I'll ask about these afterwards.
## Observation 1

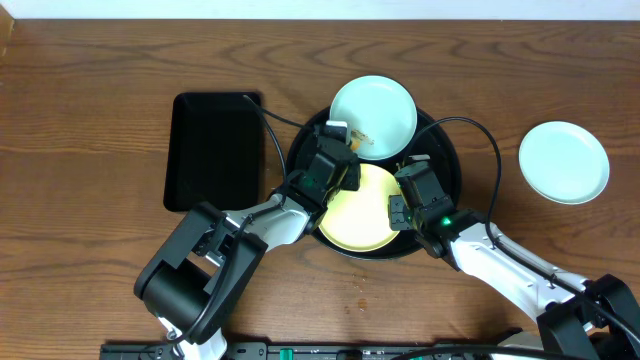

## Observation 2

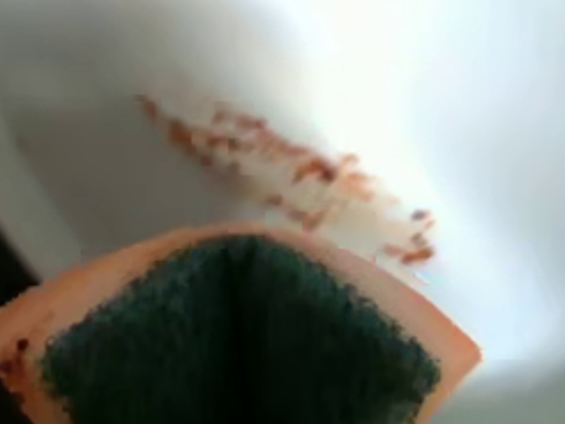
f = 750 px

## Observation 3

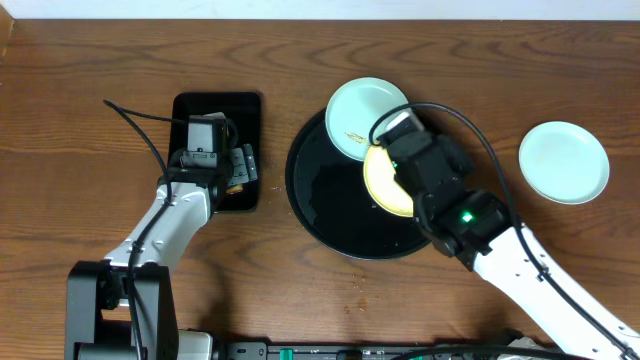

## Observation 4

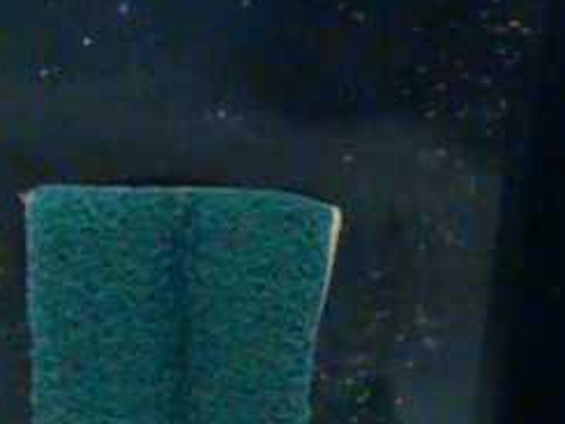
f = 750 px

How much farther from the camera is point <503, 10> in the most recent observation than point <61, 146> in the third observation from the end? 0.030m
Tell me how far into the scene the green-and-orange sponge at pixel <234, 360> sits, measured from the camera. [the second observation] 0.072m
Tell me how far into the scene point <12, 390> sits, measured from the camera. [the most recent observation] 0.144m
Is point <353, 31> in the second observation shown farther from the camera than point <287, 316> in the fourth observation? yep
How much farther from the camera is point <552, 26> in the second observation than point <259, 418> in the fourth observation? 0.046m
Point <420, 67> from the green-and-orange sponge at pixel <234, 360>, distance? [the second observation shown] 0.121m
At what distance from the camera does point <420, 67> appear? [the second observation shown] 0.177m
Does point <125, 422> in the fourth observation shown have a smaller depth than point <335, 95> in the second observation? yep
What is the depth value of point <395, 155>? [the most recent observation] 0.158m
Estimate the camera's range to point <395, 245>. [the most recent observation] 0.156m
